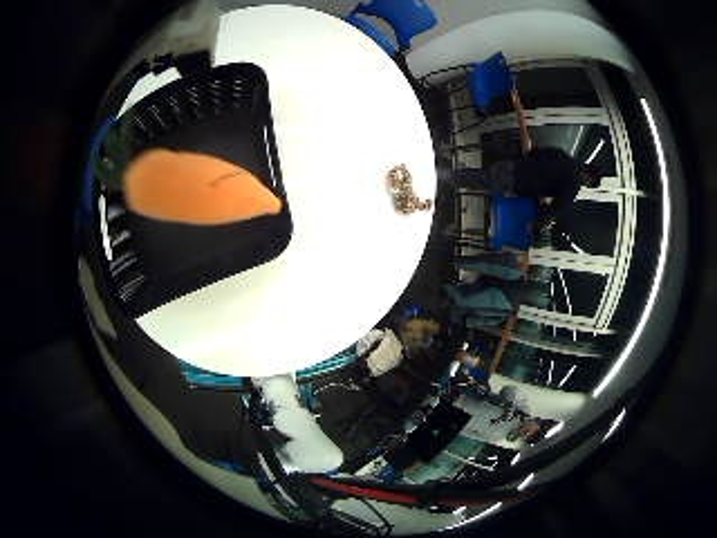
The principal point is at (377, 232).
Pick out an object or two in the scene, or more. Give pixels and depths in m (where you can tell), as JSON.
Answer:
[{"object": "round white table", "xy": [334, 146], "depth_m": 0.366}, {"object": "orange plush carrot", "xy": [196, 187]}, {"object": "small spotted toy", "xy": [408, 189], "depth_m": 0.455}, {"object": "black slatted container", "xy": [243, 106]}]

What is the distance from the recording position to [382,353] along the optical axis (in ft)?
3.609

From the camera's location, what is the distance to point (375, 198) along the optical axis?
456 millimetres

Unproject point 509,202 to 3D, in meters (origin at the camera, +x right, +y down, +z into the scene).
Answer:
(1.121, -0.218, 1.235)

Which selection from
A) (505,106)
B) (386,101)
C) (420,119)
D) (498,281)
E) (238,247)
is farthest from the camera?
(505,106)

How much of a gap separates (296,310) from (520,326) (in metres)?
3.340

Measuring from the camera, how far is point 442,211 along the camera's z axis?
204.6cm

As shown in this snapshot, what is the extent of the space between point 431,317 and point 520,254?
1354 mm

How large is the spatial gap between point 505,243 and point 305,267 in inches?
60.91

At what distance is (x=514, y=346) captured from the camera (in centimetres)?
196.8

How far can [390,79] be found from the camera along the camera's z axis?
452 mm

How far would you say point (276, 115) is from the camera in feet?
0.884

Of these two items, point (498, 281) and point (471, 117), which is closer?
point (498, 281)

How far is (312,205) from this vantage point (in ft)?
1.136

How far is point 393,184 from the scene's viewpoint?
439mm

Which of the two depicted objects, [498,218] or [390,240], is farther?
[498,218]

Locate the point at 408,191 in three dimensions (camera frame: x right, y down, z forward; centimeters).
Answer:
(7.5, -10.1, 45.7)

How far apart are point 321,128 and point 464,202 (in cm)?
251.9
